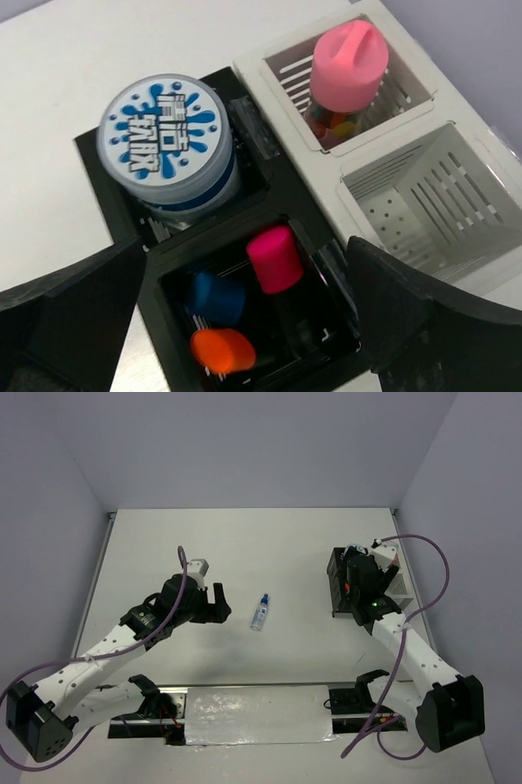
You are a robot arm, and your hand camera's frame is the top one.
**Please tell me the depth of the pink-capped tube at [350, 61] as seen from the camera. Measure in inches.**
7.4 inches.

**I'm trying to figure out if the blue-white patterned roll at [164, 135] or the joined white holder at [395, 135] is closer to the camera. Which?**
The blue-white patterned roll.

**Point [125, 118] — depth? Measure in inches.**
6.7 inches.

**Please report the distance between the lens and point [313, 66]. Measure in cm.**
20.5 centimetres.

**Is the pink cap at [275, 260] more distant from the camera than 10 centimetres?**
Yes.

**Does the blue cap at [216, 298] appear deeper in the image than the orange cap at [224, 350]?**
Yes.

